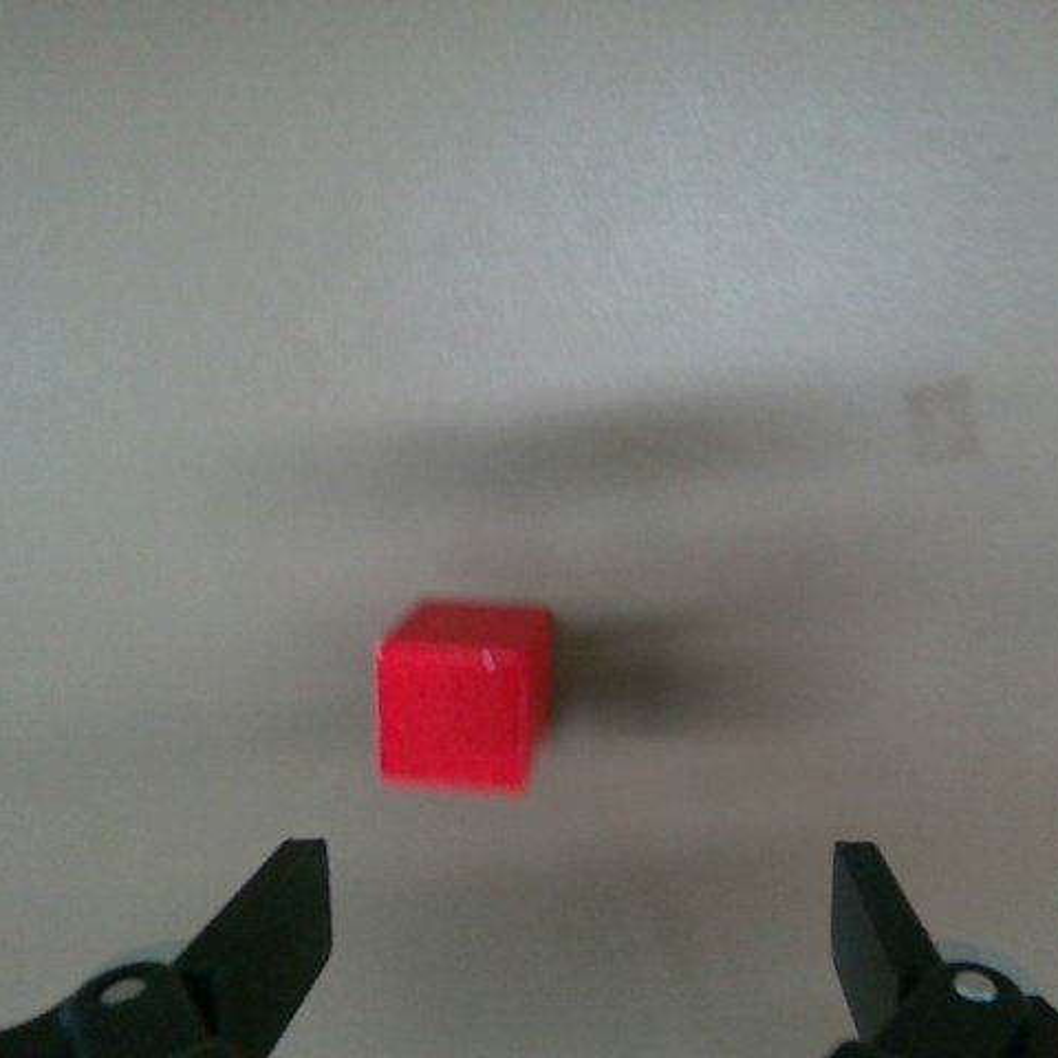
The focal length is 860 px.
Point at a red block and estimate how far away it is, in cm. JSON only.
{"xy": [461, 666], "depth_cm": 27.9}
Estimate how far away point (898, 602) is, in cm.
31.8
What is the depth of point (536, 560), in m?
0.319
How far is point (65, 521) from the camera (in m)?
0.322
